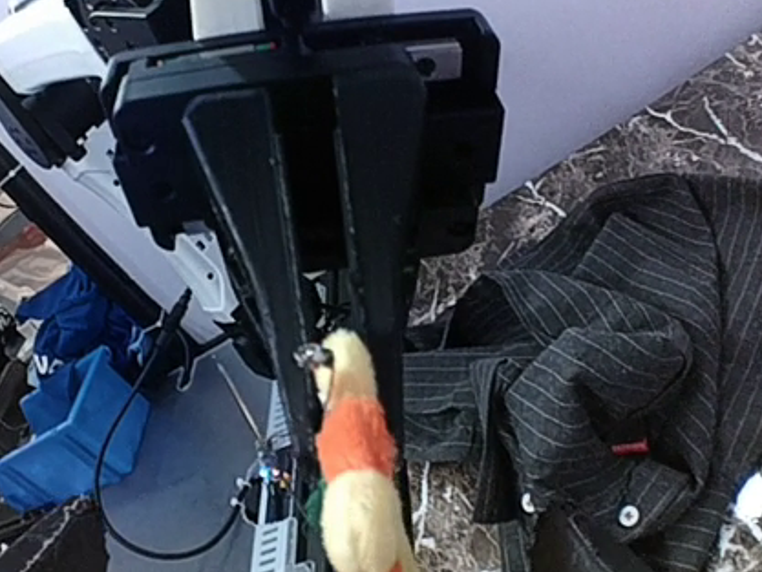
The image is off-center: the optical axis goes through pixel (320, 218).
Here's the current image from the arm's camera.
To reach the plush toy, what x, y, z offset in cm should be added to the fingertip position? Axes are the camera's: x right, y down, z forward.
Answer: [0.6, -0.6, -1.3]
